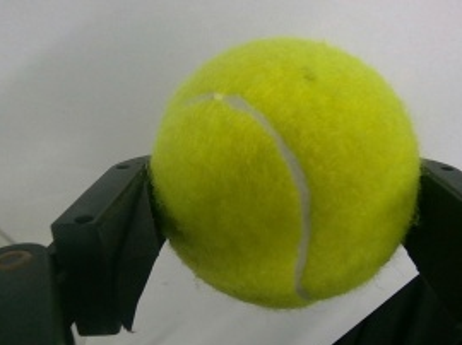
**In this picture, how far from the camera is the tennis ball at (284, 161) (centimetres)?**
8.1 cm.

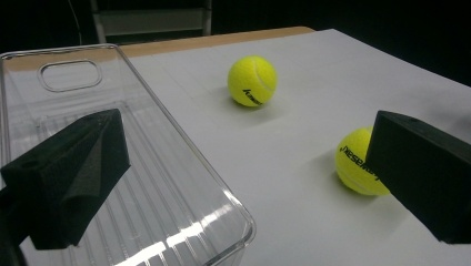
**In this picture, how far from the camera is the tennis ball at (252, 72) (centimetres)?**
29.2 cm.

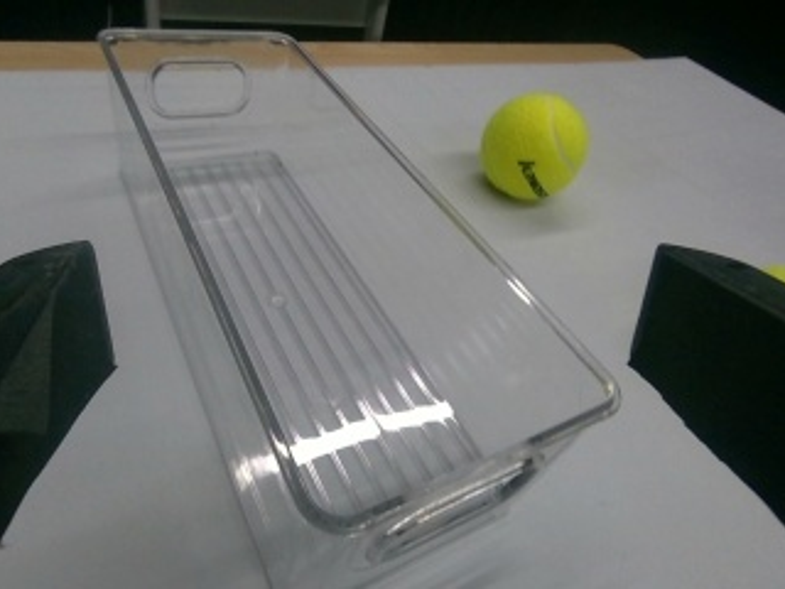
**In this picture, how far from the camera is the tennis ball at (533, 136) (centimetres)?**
31.2 cm.

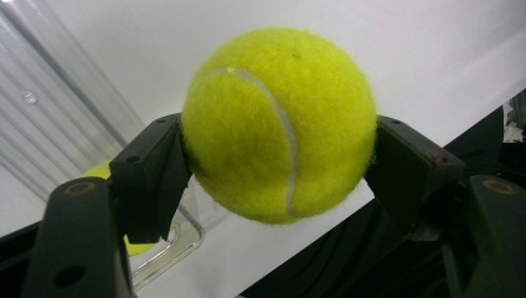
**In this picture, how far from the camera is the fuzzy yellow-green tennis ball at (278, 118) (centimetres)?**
7.9 cm.

